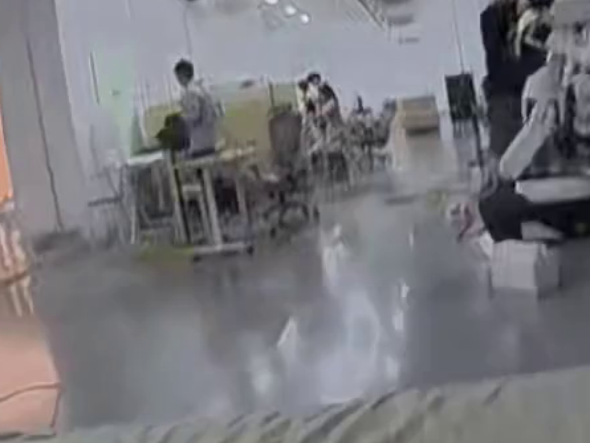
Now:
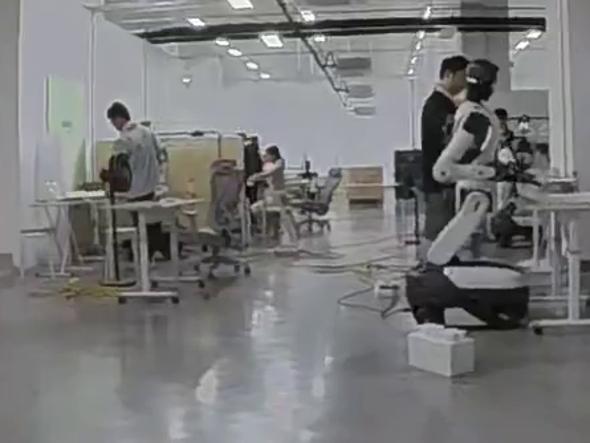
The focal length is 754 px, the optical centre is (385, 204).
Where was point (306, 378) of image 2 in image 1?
[386, 312]
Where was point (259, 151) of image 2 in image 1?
[315, 91]
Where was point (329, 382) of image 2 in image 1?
[409, 313]
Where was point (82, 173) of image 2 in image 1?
[139, 138]
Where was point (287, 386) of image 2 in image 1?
[368, 322]
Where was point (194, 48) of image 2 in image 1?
[231, 0]
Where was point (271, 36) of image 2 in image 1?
out of view
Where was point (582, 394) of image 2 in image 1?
out of view
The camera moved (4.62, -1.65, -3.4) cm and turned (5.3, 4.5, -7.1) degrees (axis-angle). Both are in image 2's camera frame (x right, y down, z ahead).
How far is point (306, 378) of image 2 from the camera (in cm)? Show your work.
Match in image 1: (386, 312)
Lens distortion: small
Corrected for the turn = (386, 312) rotated by (-5.3, -4.5, 7.1) degrees = (308, 380)
Disparity in x = 308 - 306 = 2 px, too small to triangulate
Depth by eye ≈ 345.0 cm
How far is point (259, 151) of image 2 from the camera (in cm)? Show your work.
Match in image 1: (315, 91)
Lens distortion: small
Corrected for the turn = (315, 91) rotated by (-5.3, -4.5, 7.1) degrees = (266, 149)
Disparity in x = 266 - 259 = 7 px, too small to triangulate
Depth by eye ≈ 723.4 cm
